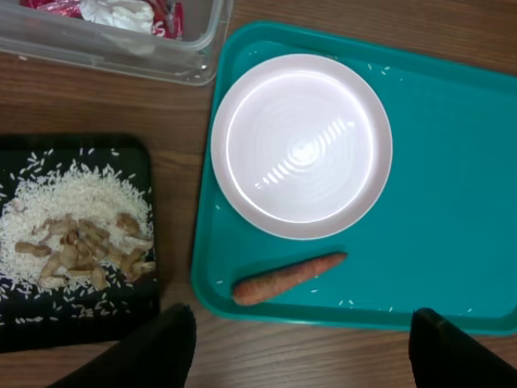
Q1. whats the distance to the carrot near <257, 288> from the gripper fingers
Answer in cm. Roughly is fine. Number only.
A1. 27

Q2. How far is it from the fingertips to the black tray near <2, 151> in cm? Roughly is fine. Number only.
A2. 36

